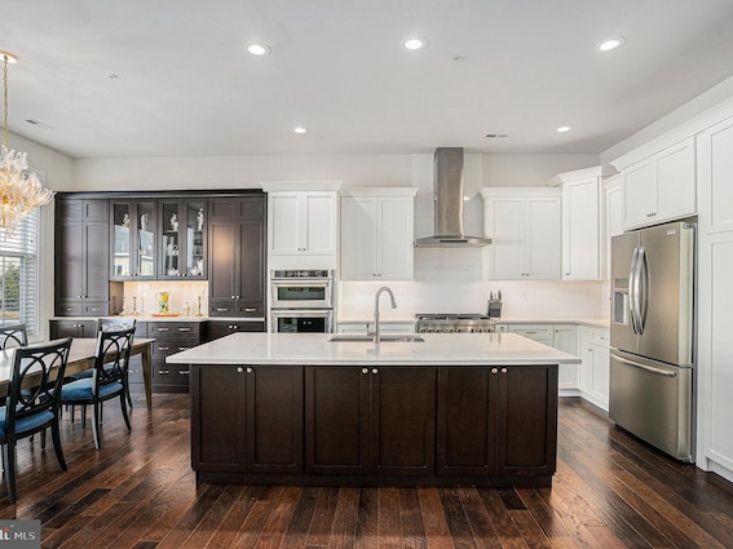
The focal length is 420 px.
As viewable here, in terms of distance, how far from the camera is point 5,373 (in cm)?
279

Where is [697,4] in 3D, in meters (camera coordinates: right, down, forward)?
(2.03, -1.65, 2.57)

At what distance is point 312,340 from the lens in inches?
134

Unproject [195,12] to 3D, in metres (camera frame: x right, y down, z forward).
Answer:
(-1.08, -1.66, 2.63)

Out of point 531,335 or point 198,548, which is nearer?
point 198,548

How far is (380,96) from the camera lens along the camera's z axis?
3.86m

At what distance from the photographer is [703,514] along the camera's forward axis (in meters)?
2.52

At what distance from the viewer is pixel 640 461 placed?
3308mm

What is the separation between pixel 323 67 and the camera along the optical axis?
3.35 m

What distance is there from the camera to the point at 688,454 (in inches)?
127

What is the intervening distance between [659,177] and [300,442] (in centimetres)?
354

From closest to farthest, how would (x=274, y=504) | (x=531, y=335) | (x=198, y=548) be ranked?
(x=198, y=548) < (x=274, y=504) < (x=531, y=335)

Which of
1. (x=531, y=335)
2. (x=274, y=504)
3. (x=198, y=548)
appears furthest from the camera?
(x=531, y=335)

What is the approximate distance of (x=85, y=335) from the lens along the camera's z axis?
17.7ft

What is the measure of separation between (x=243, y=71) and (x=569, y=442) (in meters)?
4.21

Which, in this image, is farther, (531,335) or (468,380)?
(531,335)

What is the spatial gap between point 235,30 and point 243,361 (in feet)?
7.29

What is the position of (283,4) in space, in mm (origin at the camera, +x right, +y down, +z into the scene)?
(-508, -1656, 2561)

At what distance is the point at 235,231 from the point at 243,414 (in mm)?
3081

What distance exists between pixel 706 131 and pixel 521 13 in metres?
1.67

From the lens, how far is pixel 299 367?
2803 mm

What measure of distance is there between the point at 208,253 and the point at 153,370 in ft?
5.29

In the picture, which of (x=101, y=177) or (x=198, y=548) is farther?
(x=101, y=177)
